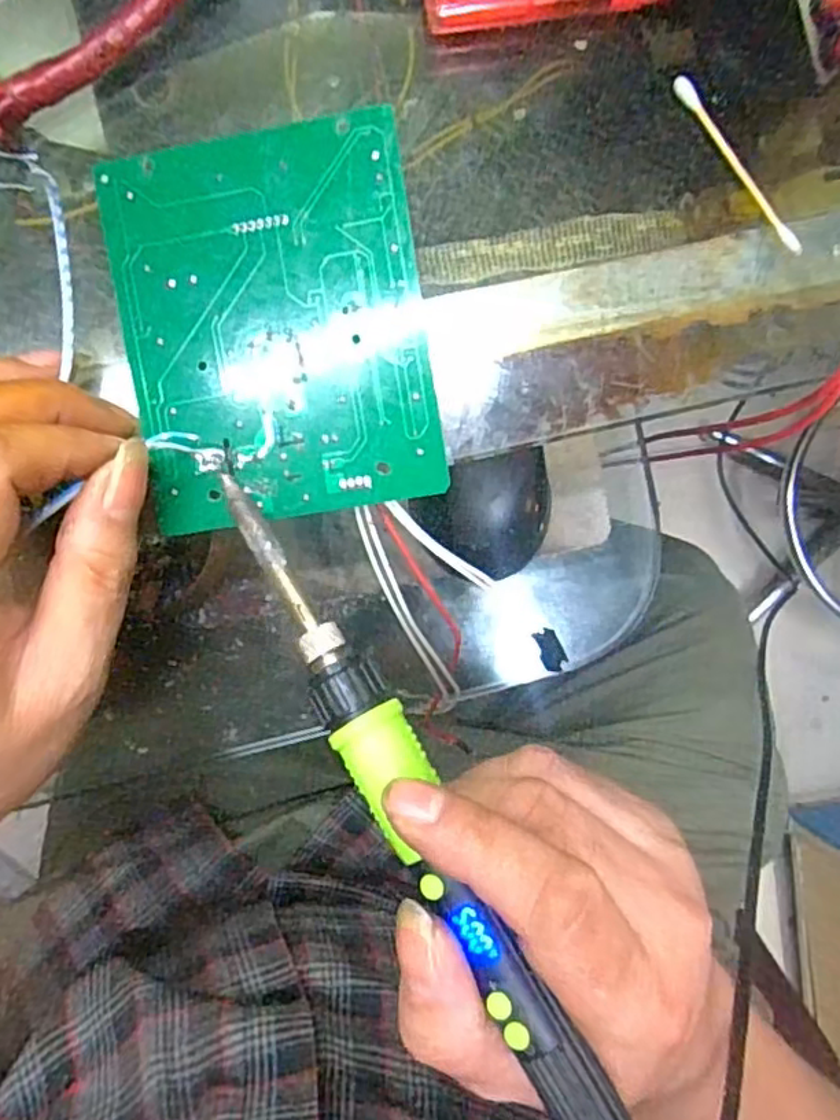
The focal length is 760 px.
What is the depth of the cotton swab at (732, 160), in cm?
25.7
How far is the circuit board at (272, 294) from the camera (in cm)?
23.1
